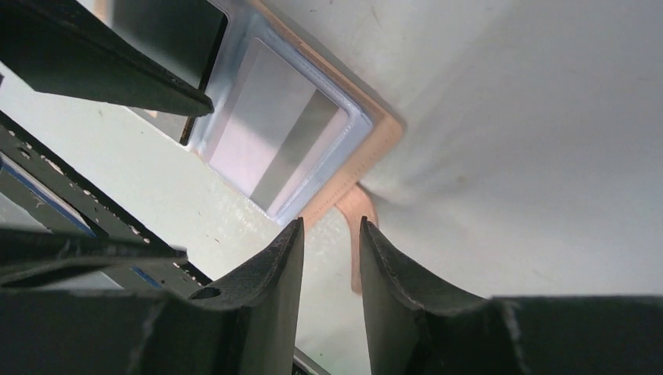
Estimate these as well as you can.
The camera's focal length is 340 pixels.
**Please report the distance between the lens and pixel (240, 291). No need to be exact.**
7cm.

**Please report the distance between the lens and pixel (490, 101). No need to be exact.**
13cm.

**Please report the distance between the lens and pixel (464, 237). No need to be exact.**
17cm.

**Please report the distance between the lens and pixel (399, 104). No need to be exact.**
14cm.

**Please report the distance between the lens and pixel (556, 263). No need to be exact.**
15cm.

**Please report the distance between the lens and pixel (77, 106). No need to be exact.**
23cm.

